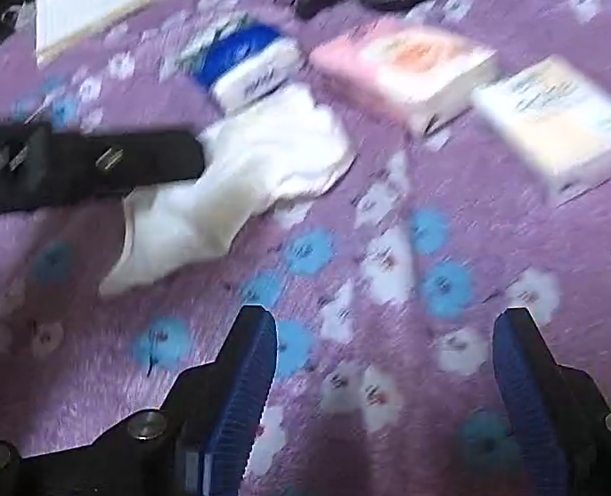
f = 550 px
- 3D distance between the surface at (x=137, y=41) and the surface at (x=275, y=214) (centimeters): 24.9
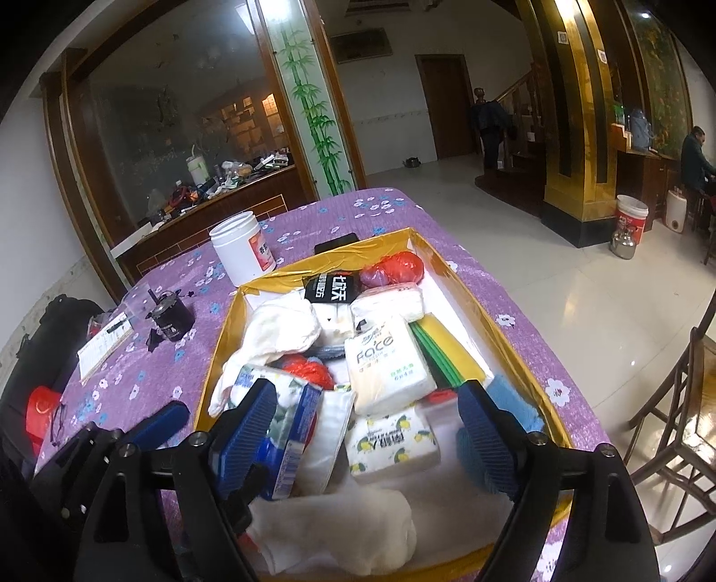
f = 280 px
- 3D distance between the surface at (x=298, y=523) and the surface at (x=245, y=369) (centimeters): 9.9
